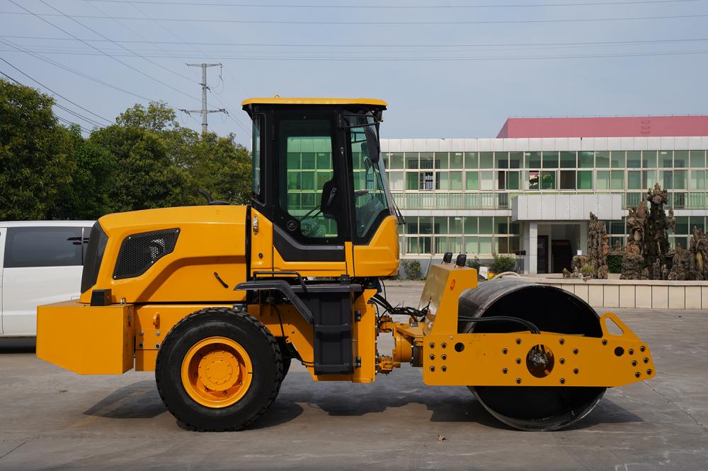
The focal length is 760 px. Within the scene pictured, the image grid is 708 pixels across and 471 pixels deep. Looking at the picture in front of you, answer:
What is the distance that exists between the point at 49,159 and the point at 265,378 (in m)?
19.5

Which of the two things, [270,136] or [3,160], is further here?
[3,160]

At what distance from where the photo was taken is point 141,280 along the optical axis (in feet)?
24.0

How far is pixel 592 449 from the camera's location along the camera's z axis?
20.9ft

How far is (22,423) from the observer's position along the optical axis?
732 centimetres

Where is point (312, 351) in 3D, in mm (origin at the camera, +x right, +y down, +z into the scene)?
(-395, 1103, 7215)

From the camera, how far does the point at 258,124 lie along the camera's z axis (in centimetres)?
725

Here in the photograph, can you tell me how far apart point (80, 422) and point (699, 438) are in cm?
579

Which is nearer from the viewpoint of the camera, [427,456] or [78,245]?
[427,456]

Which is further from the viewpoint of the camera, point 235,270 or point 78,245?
point 78,245

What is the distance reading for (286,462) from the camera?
592 cm

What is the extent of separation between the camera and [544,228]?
145 ft

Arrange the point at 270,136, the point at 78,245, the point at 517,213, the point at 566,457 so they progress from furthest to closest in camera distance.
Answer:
1. the point at 517,213
2. the point at 78,245
3. the point at 270,136
4. the point at 566,457

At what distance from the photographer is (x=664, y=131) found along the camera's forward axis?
53844 mm

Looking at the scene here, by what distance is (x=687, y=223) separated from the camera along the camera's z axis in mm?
43562

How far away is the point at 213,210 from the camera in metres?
7.57

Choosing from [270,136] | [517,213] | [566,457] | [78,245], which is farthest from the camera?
[517,213]

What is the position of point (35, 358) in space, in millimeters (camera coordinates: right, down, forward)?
(-4870, 1880, 11586)

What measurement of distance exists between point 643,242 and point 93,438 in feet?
75.3

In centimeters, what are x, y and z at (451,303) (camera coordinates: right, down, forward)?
(90, 62, 699)

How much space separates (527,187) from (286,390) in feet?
121

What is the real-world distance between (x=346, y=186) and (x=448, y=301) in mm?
1454

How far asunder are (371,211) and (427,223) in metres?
37.4
